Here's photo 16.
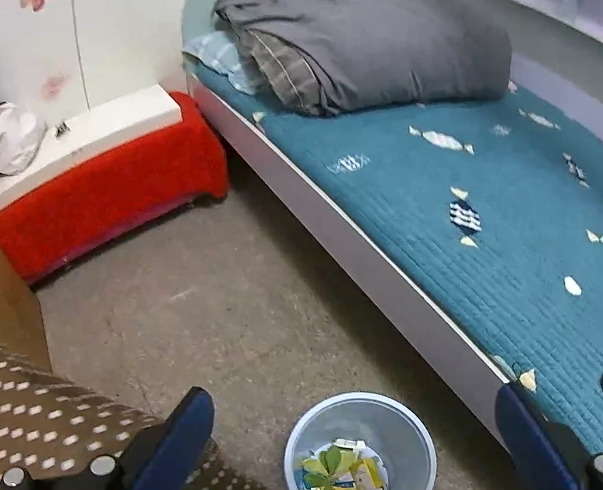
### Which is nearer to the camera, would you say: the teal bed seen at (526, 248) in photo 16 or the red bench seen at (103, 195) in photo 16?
The teal bed.

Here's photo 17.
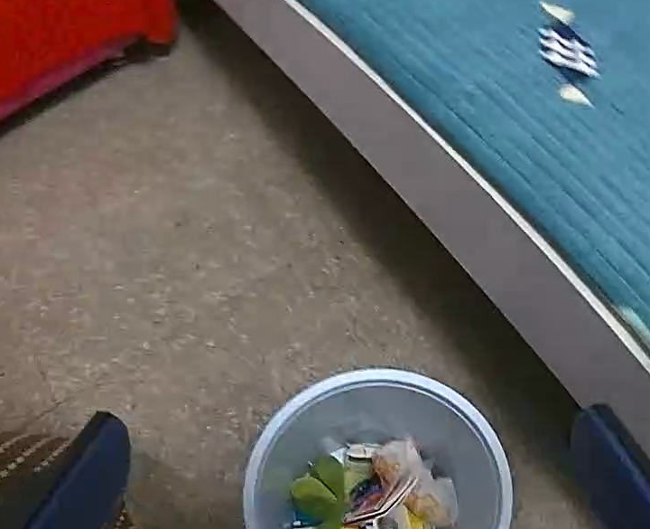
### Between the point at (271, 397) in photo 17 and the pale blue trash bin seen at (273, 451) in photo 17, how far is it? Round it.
26cm.

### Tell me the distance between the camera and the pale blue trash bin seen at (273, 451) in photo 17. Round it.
51cm.

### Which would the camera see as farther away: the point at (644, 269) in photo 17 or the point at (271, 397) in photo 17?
The point at (271, 397) in photo 17.

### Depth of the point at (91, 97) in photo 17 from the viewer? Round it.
107cm.

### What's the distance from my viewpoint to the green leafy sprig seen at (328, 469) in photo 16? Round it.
66cm.

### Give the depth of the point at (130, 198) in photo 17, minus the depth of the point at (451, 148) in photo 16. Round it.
13cm.

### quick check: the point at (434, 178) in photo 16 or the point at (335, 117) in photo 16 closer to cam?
The point at (434, 178) in photo 16.

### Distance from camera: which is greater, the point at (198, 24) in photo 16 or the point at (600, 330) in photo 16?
The point at (198, 24) in photo 16.

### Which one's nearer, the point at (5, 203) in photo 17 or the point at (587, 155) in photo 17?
The point at (587, 155) in photo 17.

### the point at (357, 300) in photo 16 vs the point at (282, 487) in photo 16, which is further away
The point at (357, 300) in photo 16.

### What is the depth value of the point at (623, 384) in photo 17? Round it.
41cm.

